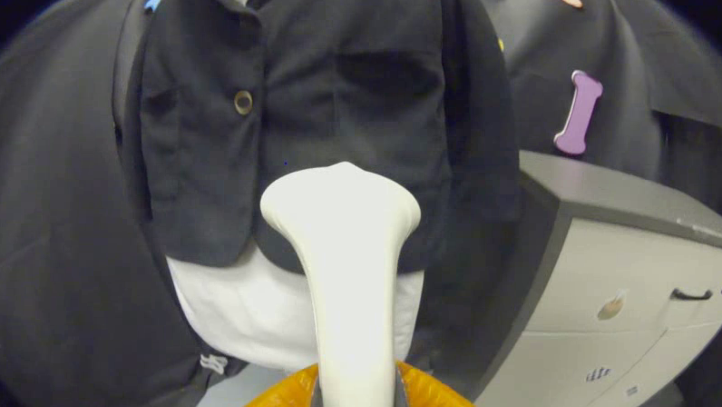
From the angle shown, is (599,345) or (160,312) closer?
(599,345)

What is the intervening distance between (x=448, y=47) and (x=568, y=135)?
2.260ft

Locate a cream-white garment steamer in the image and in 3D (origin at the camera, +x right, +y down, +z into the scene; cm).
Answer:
[355, 301], at (-0.3, 4.9, 12.5)

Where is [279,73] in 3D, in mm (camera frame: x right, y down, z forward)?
(-80, -155, 269)

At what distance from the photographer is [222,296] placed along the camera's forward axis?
33.8 centimetres

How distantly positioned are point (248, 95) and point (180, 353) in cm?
137.3

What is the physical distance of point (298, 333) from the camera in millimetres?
331

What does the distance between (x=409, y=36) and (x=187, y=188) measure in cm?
30.4

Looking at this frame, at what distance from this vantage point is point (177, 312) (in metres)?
1.041

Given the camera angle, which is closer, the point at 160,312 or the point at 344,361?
the point at 344,361

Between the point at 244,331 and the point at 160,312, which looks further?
the point at 160,312

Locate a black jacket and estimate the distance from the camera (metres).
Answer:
(318, 91), 0.267 metres

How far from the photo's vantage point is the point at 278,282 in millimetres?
321

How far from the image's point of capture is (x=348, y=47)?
0.255m

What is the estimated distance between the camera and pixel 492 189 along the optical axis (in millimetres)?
287

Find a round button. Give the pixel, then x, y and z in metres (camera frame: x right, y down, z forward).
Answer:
(243, 103), at (-0.118, -0.123, 0.275)

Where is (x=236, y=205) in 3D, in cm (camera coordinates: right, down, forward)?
(-13.0, -0.1, 29.4)

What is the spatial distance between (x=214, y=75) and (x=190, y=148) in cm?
9.9

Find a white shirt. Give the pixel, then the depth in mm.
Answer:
(246, 309), 335 mm

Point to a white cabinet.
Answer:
[627,309]

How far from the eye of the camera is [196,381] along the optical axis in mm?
975

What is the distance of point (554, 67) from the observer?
24.52 inches
